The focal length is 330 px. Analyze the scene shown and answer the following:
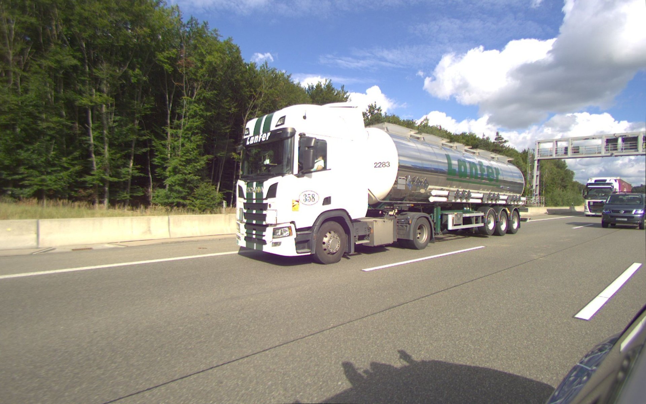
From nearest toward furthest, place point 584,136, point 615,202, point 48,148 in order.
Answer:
1. point 615,202
2. point 48,148
3. point 584,136

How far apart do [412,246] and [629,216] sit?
16.0m

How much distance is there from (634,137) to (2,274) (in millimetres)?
59825

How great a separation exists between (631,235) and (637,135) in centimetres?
4071

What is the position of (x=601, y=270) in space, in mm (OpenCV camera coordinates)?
(6061, 1486, 7152)

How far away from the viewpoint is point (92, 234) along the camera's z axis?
1027cm

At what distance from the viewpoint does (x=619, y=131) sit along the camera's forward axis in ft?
140

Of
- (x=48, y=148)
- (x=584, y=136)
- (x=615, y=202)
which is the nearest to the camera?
(x=615, y=202)

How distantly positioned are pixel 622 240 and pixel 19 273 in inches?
711

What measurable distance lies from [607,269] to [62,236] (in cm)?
1392

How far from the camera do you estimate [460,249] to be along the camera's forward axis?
9.94 m

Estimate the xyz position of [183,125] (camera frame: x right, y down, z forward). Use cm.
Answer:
(-1491, -772, 3681)

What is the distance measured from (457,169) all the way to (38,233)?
13.2 metres

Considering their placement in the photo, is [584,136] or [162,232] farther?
[584,136]

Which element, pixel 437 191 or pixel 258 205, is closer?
pixel 258 205

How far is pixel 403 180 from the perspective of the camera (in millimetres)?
9724

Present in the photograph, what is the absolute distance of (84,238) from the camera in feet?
33.0

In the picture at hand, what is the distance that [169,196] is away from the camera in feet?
112

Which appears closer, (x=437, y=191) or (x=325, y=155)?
(x=325, y=155)

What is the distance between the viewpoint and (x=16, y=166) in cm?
3073

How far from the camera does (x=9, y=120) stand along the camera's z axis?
26.3 metres

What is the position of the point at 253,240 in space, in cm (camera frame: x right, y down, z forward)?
(-171, 107, 876)

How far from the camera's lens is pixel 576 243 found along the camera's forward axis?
1137cm
